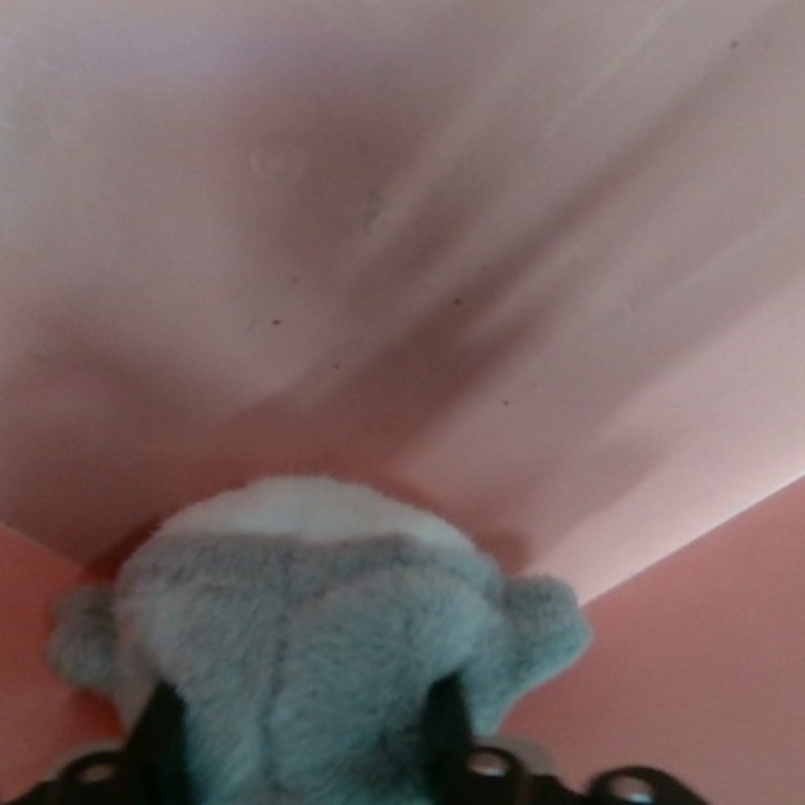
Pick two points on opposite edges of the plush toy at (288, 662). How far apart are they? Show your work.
Actual span ≈ 6.7 cm
Opposite edges: (147, 543), (424, 778)
Apparent span = √((424 - 147)² + (778 - 543)²) = 363 px
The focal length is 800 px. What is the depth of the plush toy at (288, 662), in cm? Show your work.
Depth = focal length · actual span / apparent span = 800 · 6.7 / 363 = 14.8 cm
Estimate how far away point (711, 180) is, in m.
0.15
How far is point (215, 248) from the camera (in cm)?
14.8
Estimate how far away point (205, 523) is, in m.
0.16
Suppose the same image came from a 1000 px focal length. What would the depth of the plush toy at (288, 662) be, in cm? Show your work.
Depth = focal length · actual span / apparent span = 1000 · 6.7 / 363 = 18.5 cm
